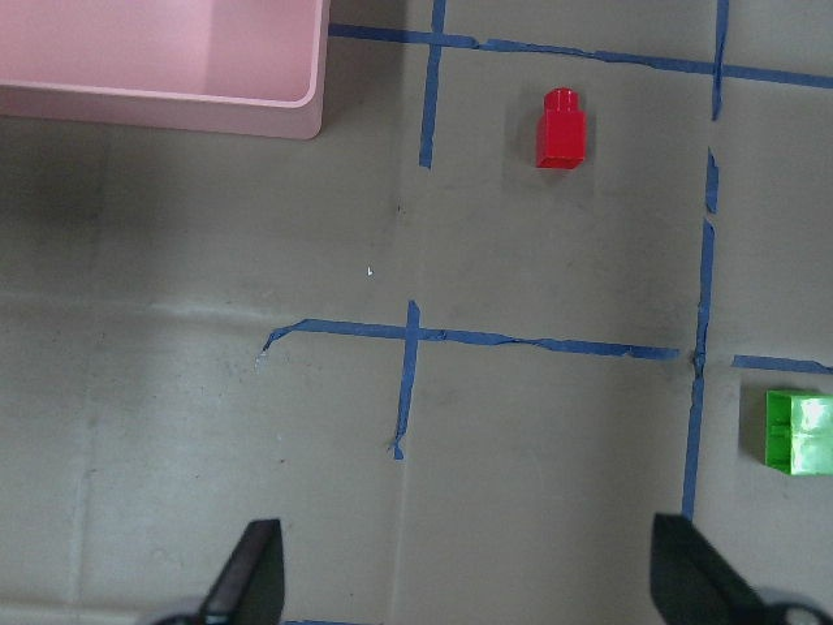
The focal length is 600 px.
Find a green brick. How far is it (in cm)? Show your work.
Pixel: (799, 417)
Edges: (799, 392), (799, 474)
Span in pixels = 474 - 392 = 82 px
Real span ≈ 6.4 cm
Distance = focal length · real span / span in pixels = 600 · 6.4 / 82 = 46.8 cm
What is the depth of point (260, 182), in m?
0.482
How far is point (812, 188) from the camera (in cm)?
50.3
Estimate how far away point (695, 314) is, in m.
0.498
